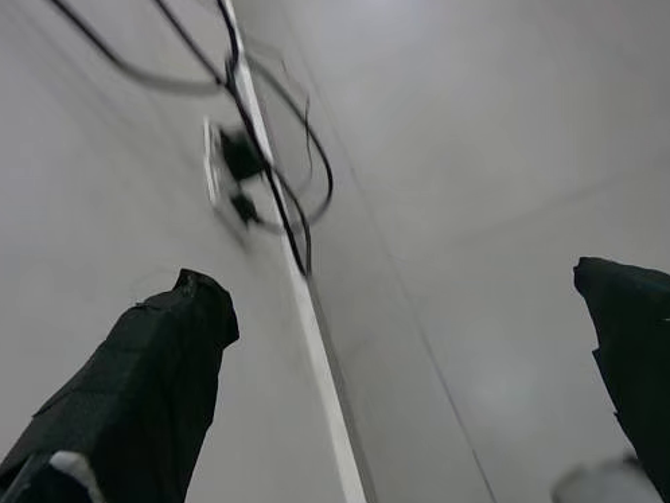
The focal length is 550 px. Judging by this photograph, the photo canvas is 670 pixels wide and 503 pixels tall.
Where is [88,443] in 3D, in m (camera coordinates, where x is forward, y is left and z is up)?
(0.063, 0.027, -0.021)

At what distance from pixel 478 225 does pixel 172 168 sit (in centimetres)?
54.4

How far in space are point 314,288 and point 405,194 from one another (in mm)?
231

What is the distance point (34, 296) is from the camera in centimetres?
22.4

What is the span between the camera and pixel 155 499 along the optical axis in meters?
0.077

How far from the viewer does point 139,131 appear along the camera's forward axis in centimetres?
39.9

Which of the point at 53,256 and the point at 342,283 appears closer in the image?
the point at 53,256

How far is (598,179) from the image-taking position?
0.828 meters

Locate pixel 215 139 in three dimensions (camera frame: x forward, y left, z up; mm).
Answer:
(593, 125, 119)

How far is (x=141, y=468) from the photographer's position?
72mm

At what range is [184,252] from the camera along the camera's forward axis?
39.7cm

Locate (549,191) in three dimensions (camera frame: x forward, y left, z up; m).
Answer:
(0.844, -0.334, 0.093)

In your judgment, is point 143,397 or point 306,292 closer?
point 143,397

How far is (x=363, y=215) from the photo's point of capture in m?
0.941

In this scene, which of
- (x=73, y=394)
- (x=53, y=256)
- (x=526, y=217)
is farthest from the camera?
(x=526, y=217)

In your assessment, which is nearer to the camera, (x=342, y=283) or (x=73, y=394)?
(x=73, y=394)

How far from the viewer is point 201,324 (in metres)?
0.094

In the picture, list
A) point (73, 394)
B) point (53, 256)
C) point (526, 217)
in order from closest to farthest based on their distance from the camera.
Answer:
point (73, 394), point (53, 256), point (526, 217)

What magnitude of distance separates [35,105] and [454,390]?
0.595 meters

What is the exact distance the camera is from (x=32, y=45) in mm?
297

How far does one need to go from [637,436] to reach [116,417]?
0.075 meters

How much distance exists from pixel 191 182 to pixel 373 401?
42.0 cm

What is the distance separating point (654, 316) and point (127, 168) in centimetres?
33.2
